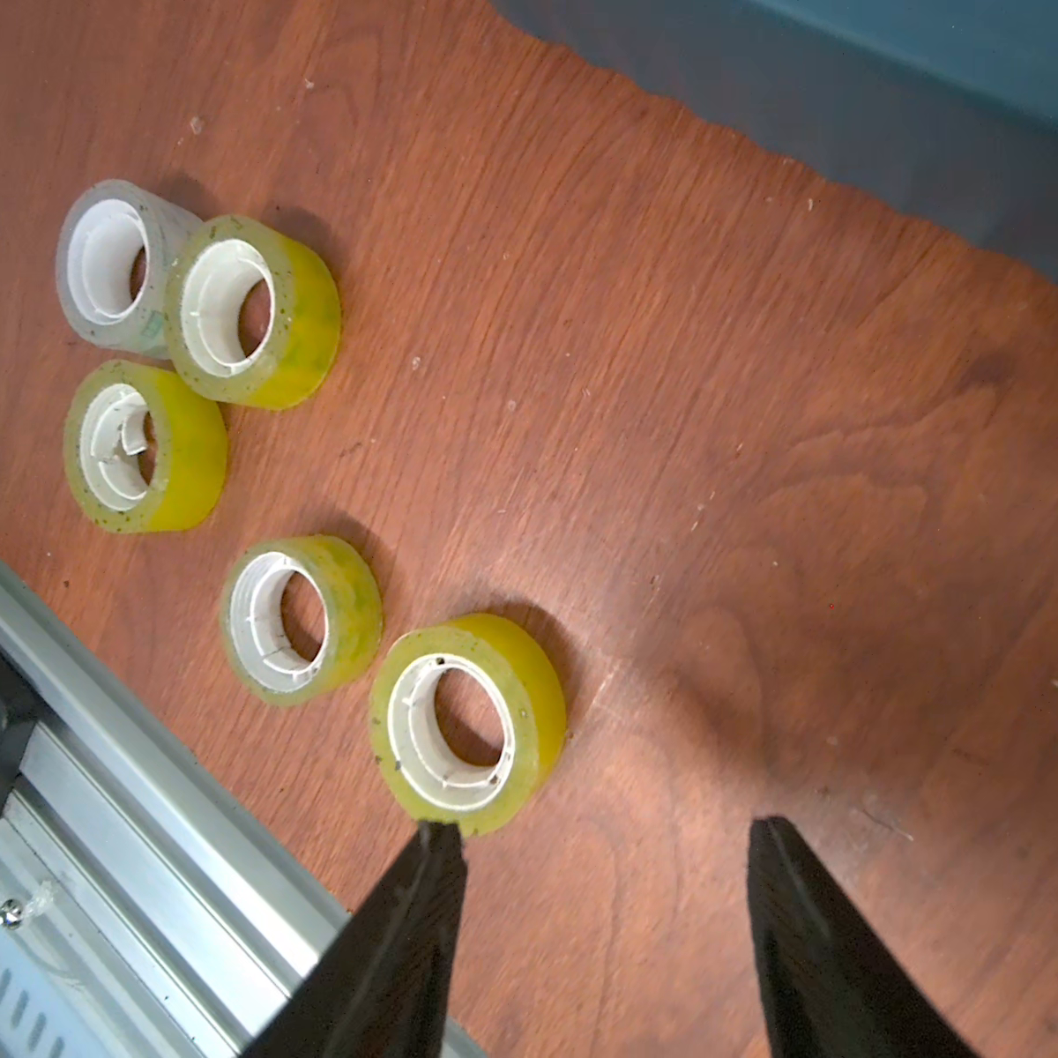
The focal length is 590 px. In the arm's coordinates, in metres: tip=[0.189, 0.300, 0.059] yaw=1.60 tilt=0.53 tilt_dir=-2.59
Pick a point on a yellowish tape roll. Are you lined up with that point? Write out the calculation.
Yellowish tape roll: pixel (128, 391)
Where the gripper would land: (680, 746)
Error right in the picture ≈ -0.168 m
Error up in the picture ≈ 0.087 m
Picture right, in the arm's axes = (cos(yaw), sin(yaw)) = (cos(1.60), sin(1.60)) = (-0.029, 1.000)
Picture up, in the arm's axes = (-sin(yaw), cos(yaw)) = (-1.000, -0.029)
Move = error right · picture right + error up · picture up = -0.168 · (-0.029, 1.000) + 0.087 · (-1.000, -0.029) = (-0.082, -0.171) m
Target = tip + move = (0.189, 0.300) + (-0.082, -0.171) = (0.107, 0.129) m
Length of the move = √((-0.082)² + (-0.171)²) = 0.190 m
Lined up (within 0.02 m)? 0.190 ≥ 0.02, so no
